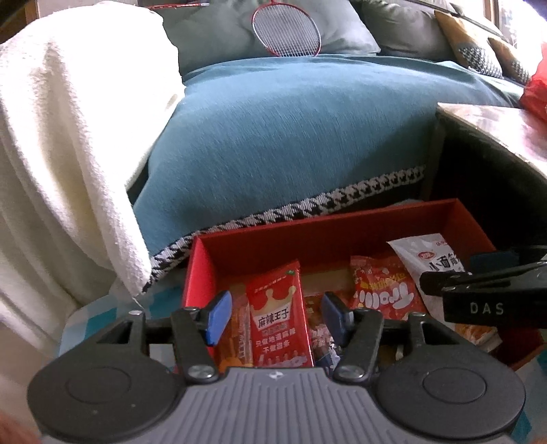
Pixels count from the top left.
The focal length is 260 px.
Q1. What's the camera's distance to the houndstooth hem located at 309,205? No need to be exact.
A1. 24 cm.

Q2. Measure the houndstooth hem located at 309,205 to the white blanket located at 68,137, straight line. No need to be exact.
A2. 22 cm.

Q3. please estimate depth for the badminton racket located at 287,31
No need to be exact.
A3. 55 cm.

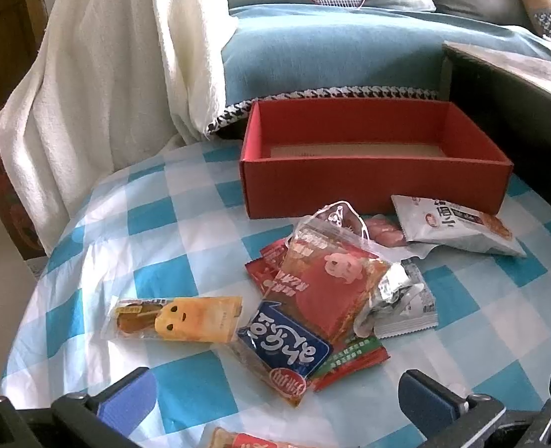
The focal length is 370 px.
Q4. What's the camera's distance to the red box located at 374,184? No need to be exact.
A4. 35 cm.

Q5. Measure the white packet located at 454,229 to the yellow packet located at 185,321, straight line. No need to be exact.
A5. 24 cm.

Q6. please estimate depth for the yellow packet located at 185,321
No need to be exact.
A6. 27 cm.

